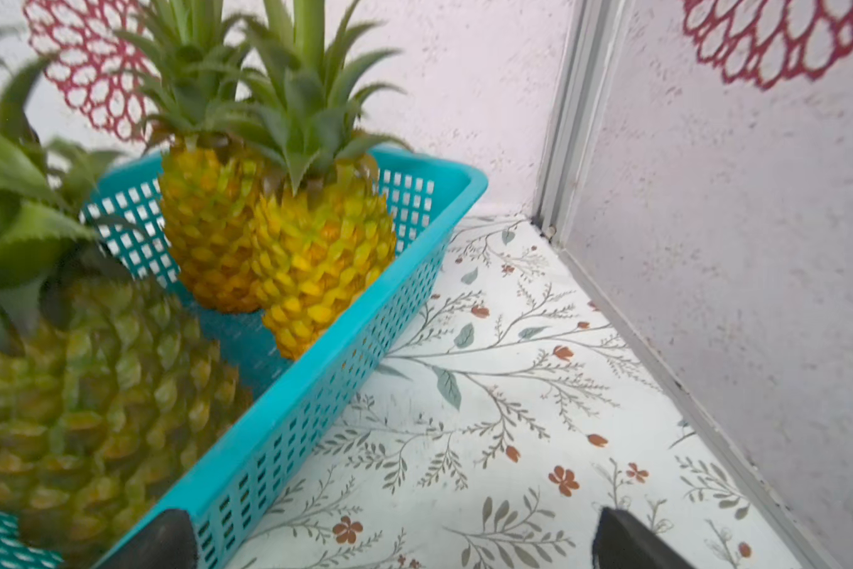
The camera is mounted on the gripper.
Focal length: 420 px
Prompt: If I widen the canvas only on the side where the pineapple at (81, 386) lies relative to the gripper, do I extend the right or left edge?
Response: left

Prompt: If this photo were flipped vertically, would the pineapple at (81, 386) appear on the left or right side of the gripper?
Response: left

